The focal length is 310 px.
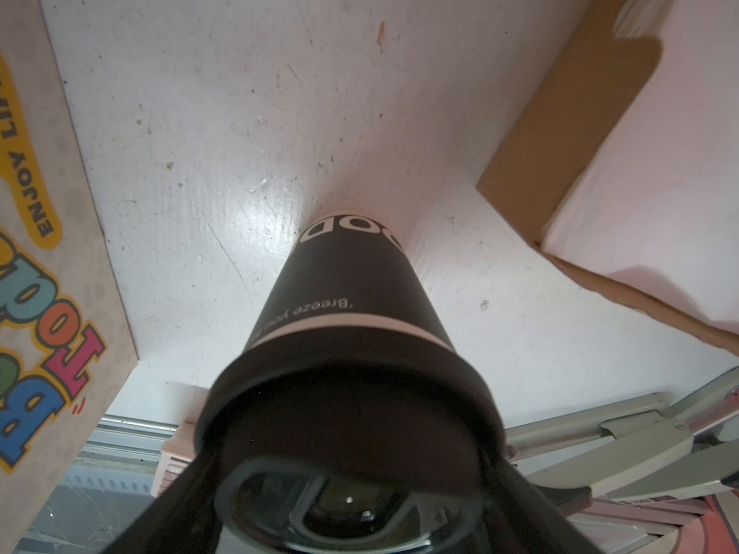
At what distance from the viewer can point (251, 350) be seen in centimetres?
7.5

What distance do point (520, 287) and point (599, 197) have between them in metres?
0.09

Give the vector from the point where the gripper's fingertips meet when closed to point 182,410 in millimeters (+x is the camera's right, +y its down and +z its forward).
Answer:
(-153, 55, 156)

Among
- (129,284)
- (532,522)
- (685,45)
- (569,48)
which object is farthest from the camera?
(129,284)

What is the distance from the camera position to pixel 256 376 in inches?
2.67

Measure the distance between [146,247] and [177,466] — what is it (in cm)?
18.7

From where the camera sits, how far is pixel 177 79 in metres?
0.13

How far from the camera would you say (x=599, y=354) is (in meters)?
0.24

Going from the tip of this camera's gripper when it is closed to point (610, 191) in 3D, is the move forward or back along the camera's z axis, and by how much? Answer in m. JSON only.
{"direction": "forward", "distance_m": 0.024}

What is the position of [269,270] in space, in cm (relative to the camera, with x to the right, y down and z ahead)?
(-6.1, -0.4, 18.4)

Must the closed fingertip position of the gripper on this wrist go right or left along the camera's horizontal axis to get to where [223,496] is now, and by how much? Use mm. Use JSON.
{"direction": "left", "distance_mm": 26}

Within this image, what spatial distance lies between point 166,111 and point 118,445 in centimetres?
29.7

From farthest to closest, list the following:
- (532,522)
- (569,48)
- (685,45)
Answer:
(569,48) > (685,45) > (532,522)

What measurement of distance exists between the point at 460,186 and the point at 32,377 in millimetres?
218

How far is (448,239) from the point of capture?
18.1cm

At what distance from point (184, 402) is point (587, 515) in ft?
1.54

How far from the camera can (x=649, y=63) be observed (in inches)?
4.03

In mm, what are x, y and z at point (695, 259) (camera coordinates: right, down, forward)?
(143, -7, 148)

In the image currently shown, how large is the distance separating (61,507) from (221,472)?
465 mm

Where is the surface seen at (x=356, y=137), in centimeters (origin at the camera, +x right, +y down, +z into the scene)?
(-0.7, -6.2, 14.8)

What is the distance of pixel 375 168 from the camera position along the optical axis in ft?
0.51

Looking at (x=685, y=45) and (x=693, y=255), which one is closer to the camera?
(x=685, y=45)

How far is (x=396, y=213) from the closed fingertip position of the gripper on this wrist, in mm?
113

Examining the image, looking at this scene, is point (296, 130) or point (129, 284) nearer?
point (296, 130)

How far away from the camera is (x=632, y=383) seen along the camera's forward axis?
0.855ft

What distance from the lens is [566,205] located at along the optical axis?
0.12 meters

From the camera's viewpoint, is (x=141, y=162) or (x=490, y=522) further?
(x=141, y=162)
